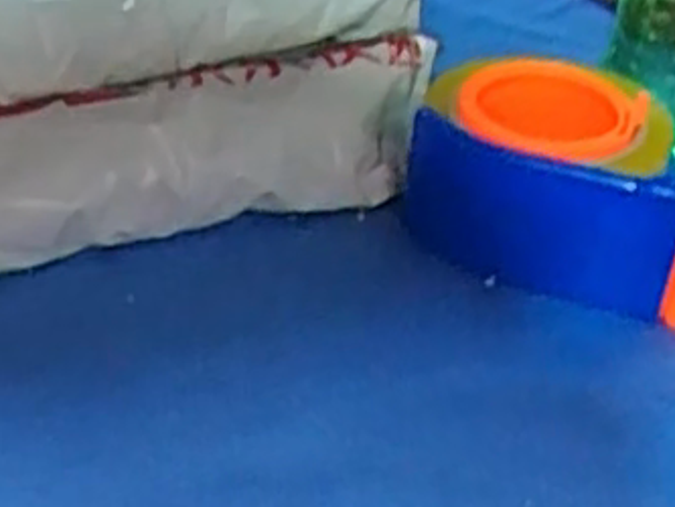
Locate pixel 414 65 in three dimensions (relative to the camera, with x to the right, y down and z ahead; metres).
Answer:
(0.034, -0.084, 0.560)

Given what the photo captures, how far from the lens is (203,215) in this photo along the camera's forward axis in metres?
0.51

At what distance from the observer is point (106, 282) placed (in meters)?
0.50

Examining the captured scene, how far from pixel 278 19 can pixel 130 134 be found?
88 millimetres

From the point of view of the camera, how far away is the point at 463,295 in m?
0.51

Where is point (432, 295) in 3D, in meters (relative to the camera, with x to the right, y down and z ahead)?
(0.038, 0.017, 0.502)

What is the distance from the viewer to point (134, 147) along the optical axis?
1.595 feet

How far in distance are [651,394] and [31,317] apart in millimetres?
237

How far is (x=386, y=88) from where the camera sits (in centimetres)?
54.4

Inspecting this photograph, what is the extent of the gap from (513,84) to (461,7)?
5.17 inches

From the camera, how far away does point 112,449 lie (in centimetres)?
42.7

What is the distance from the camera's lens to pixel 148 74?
1.698 ft

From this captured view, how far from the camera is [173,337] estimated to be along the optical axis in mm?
480

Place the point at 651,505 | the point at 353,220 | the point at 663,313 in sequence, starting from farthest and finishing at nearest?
1. the point at 353,220
2. the point at 663,313
3. the point at 651,505

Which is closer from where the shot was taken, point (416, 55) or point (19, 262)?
point (19, 262)

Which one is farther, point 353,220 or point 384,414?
point 353,220

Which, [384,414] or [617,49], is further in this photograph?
[617,49]

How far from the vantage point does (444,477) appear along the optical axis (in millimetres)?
427

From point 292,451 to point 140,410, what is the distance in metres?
0.06

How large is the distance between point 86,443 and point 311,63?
19.9 centimetres

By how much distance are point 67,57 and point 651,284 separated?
24.9cm

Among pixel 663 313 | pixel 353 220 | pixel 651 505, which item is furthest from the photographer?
pixel 353 220

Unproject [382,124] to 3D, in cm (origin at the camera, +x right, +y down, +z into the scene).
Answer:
(1.9, -5.6, 54.0)
